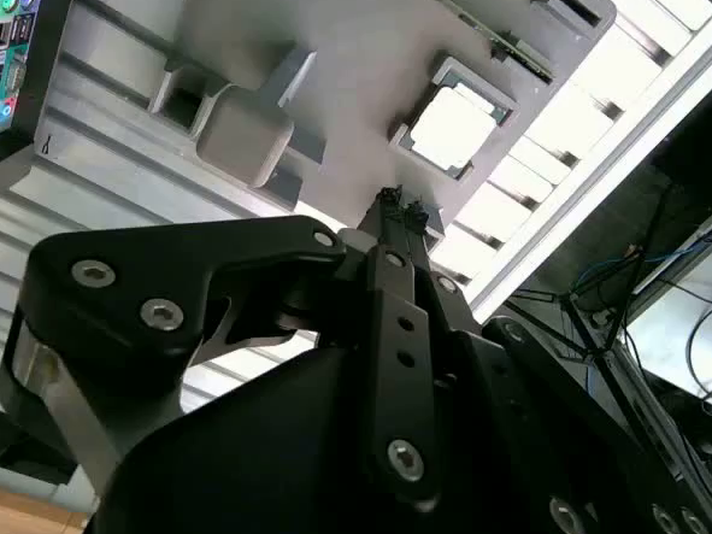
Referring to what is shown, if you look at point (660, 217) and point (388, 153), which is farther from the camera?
point (660, 217)

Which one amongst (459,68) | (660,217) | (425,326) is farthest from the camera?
(660,217)

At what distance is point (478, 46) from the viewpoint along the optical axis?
285 mm

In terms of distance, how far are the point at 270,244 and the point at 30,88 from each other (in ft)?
0.922

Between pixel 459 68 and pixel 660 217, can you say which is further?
pixel 660 217

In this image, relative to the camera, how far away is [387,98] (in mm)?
303

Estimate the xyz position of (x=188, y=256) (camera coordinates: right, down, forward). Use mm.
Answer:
(-31, -2, 88)

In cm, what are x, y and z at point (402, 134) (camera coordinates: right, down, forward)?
(3.0, -8.4, 30.3)

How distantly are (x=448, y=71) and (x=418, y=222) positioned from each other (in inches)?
6.06

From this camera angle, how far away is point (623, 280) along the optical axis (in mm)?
1323

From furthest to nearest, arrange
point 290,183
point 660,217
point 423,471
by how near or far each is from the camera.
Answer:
1. point 660,217
2. point 290,183
3. point 423,471

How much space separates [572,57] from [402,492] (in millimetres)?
304

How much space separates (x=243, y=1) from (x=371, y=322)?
0.840 ft

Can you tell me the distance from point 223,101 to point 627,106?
0.270m

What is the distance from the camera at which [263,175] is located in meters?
0.185

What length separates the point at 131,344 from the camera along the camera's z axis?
67 millimetres

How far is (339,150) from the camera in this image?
1.058 feet

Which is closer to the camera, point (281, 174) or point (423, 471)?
point (423, 471)

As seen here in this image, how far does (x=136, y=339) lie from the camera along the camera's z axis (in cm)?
6.8

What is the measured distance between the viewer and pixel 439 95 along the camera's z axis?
287 millimetres

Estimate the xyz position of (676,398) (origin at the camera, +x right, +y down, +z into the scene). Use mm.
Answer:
(1060, 435, 1575)

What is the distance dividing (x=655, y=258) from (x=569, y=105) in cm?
99.6

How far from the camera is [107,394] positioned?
6.9cm
